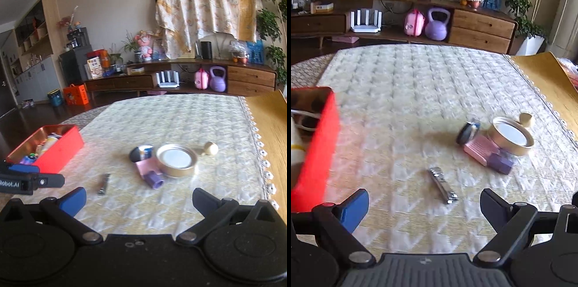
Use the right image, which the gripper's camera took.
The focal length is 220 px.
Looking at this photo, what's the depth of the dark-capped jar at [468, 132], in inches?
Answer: 12.1 inches from the camera.
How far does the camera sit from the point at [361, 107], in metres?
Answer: Depth: 0.356 metres.
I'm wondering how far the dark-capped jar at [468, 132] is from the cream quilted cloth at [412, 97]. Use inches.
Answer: I'd say 5.8 inches.
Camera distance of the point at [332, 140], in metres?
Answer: About 0.268 metres from the camera.
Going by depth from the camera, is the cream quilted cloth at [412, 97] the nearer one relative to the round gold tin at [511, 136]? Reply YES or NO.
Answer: NO
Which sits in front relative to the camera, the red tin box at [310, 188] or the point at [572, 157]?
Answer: It's the red tin box at [310, 188].
